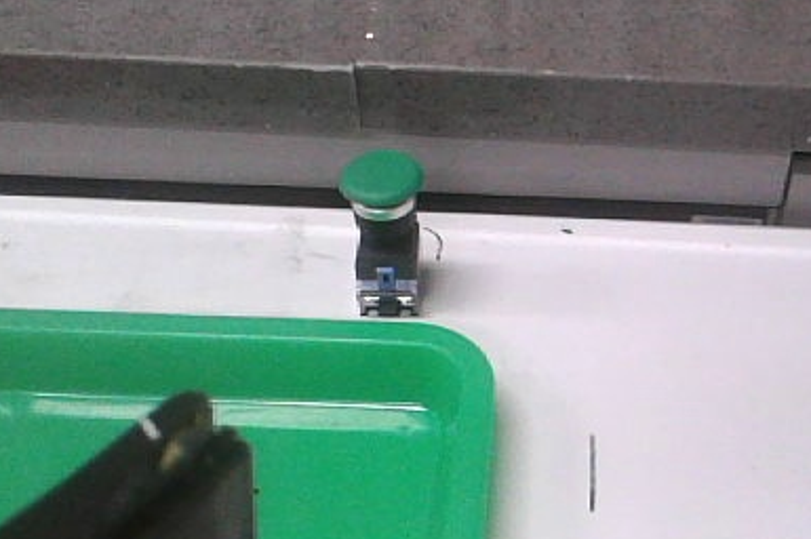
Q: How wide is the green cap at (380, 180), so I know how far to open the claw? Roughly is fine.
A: 4 cm
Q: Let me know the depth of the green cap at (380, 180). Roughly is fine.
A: 48 cm
